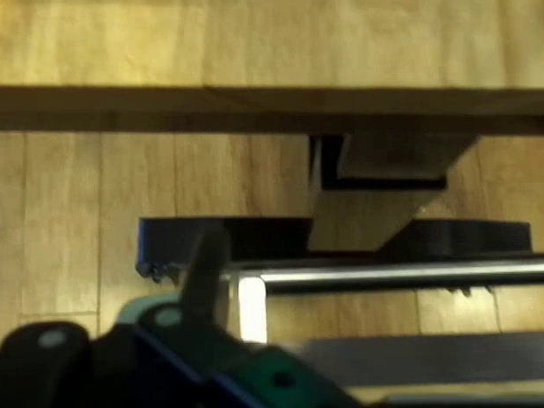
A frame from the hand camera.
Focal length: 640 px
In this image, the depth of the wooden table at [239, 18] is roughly 261 millimetres.
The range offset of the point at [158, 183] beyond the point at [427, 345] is 922 millimetres.
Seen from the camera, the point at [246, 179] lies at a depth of 1180 millimetres.
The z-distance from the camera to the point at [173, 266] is 1035 millimetres.
